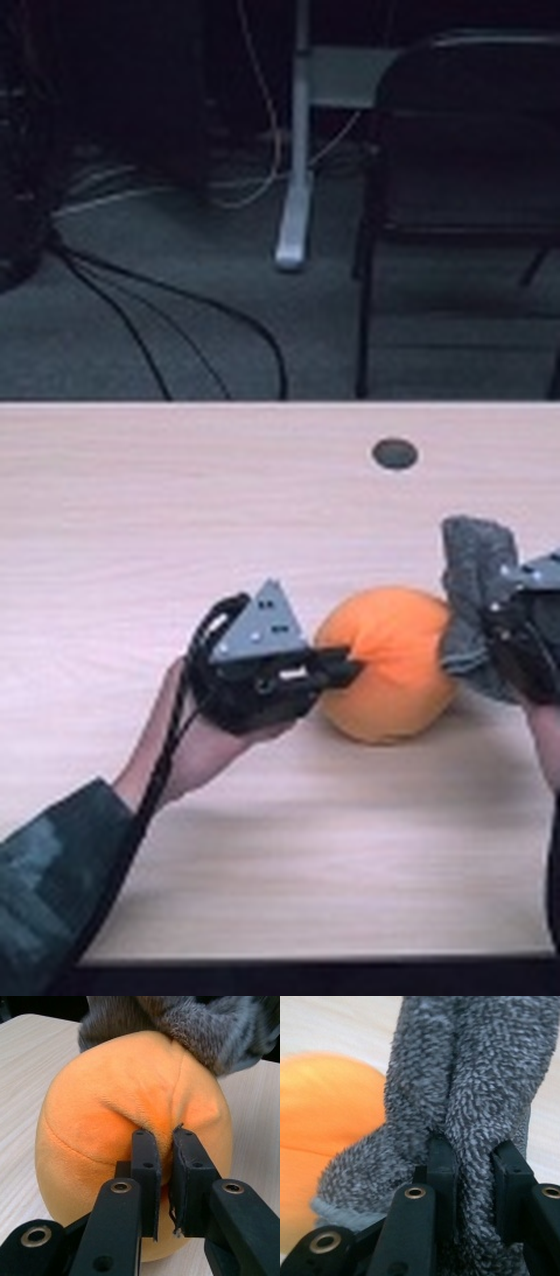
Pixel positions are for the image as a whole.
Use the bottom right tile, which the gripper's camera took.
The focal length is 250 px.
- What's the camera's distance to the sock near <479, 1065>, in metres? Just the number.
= 0.084
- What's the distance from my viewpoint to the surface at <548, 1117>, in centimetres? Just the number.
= 27.8
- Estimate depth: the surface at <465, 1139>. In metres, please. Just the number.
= 0.085
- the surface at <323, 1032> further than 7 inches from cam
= Yes.
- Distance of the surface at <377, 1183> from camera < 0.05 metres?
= No.
